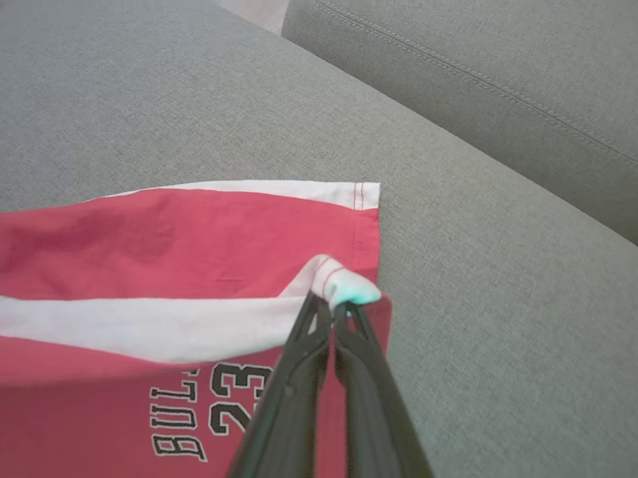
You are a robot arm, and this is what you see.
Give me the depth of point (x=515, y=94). 35.9 cm
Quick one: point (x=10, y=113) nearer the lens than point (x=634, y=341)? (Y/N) N
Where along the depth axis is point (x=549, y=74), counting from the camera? 35.1 cm
